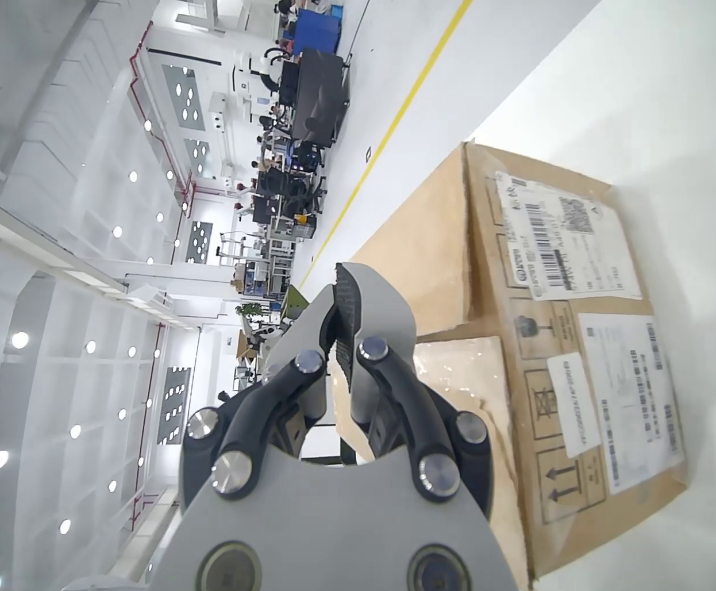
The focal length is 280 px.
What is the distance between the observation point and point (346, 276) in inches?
4.33

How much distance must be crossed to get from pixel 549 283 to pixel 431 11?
7.036ft

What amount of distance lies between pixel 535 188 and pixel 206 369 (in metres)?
7.213

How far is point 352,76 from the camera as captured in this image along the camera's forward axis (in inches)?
108.55

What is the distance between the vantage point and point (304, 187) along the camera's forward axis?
12.151 feet

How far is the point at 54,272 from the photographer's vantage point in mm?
3577

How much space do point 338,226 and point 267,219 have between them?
179.2 centimetres

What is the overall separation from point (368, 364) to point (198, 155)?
7.614 m

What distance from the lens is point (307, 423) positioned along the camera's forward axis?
0.286ft

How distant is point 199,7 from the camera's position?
4125mm

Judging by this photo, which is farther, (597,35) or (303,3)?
(303,3)

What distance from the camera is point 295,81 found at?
2816 mm

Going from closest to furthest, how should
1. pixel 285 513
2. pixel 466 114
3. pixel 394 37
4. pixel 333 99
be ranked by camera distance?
1. pixel 285 513
2. pixel 466 114
3. pixel 394 37
4. pixel 333 99

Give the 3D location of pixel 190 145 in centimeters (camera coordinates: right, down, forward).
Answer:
(-387.0, -344.9, 579.6)

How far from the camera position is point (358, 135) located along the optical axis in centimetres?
245.7

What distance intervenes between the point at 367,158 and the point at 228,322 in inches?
211.45

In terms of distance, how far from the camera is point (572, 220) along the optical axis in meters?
0.188

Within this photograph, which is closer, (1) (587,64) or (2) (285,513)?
(2) (285,513)

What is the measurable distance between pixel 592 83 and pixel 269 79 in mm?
3512

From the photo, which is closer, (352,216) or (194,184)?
(352,216)

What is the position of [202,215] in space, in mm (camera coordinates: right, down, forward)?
(-3605, -1826, 5976)

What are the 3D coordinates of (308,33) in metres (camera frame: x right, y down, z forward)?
(-0.612, -3.262, 3.069)

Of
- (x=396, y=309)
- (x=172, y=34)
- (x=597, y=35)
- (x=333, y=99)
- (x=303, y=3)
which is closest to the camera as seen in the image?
(x=396, y=309)
